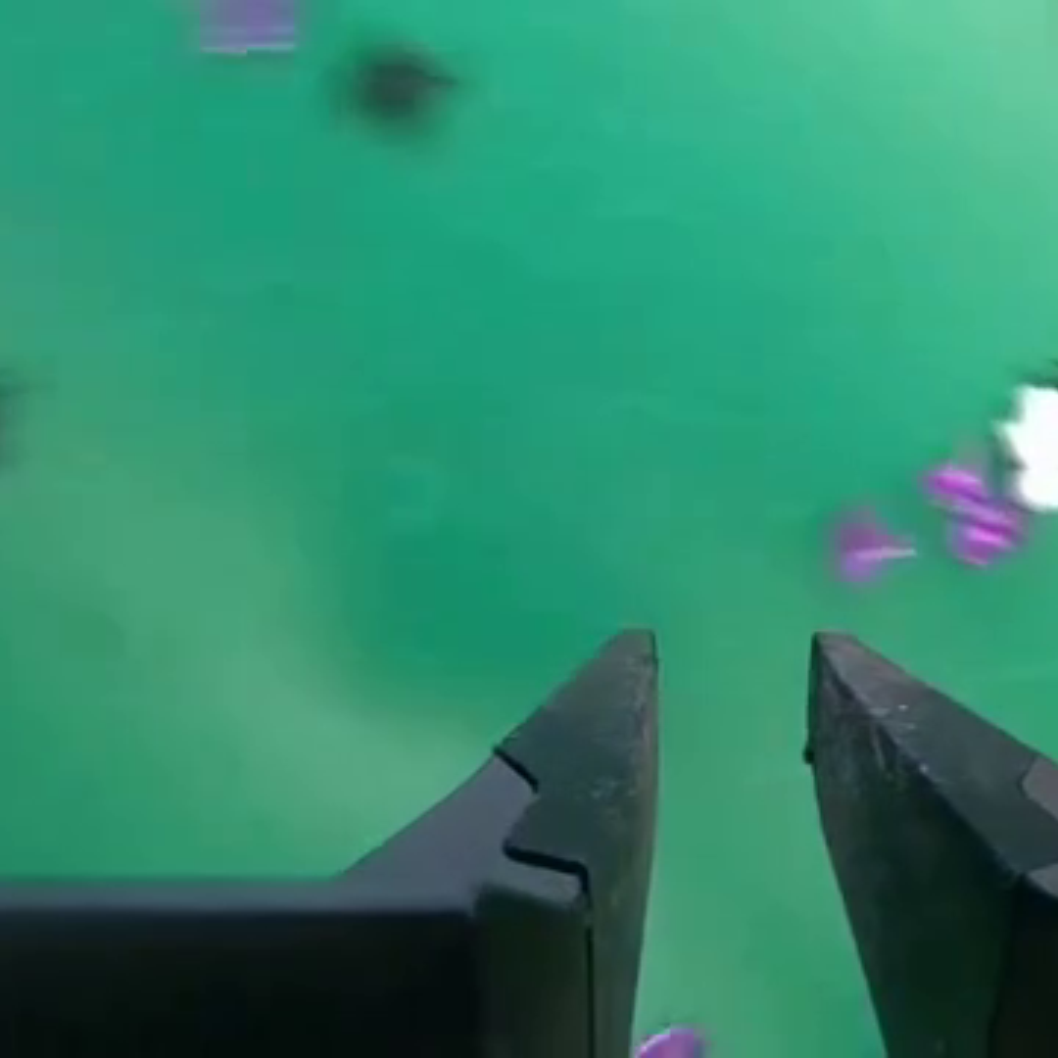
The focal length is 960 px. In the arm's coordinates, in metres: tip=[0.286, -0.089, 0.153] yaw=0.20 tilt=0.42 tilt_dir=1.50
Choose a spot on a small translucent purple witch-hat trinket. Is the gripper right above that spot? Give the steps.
Small translucent purple witch-hat trinket: at (868, 545)
Spot straight below the gripper: (634, 618)
Offset right in the picture ~ 0.068 m
Offset up in the picture ~ 0.021 m
Picture right, in the arm's axes = (cos(yaw), sin(yaw)) = (cos(0.20), sin(0.20)) = (0.980, 0.199)
Picture up, in the arm's axes = (-sin(yaw), cos(yaw)) = (-0.199, 0.980)
Move = offset right * picture right + offset up * picture up = 0.068 * (0.980, 0.199) + 0.021 * (-0.199, 0.980) = (0.062, 0.034) m
Target = tip + move = (0.286, -0.089) + (0.062, 0.034) = (0.348, -0.055) m
Length of the move = sqrt(0.062**2 + 0.034**2) = 0.071 m
Lined up (within 0.02 m)? 0.071 >= 0.02, so no
